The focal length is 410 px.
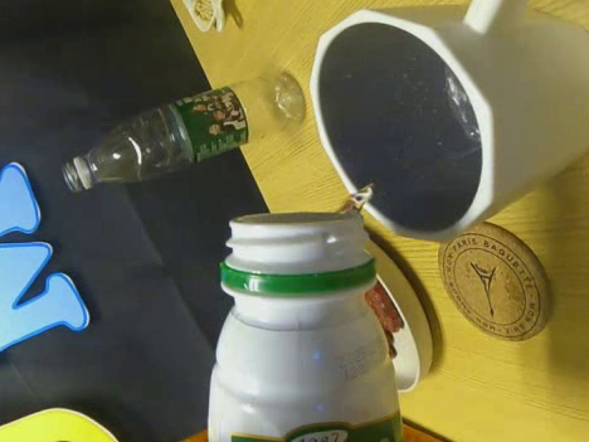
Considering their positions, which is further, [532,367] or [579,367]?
[532,367]

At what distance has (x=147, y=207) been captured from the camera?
655 millimetres

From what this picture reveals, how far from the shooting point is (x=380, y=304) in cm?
37.1

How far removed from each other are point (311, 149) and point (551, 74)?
1.035 feet

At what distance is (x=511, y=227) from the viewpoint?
21.9 centimetres

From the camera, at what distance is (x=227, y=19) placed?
1.395ft

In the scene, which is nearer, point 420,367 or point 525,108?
point 525,108

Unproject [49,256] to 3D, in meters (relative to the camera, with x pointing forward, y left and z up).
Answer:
(0.609, 0.414, -0.056)

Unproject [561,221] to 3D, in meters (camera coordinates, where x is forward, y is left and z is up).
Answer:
(0.183, -0.139, 0.004)

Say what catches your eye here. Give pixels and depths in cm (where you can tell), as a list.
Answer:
- bottle (305, 413): 8.6 cm
- cup (467, 117)
- round cork coaster (495, 282): 24.0 cm

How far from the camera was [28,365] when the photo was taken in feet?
1.860

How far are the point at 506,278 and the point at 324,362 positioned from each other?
18.7 centimetres

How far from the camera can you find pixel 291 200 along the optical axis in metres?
0.524

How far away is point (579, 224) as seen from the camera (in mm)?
174

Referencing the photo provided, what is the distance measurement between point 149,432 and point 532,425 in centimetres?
60.3

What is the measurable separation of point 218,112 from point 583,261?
301 millimetres

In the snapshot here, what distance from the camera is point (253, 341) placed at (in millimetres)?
94

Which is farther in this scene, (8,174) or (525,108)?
(8,174)
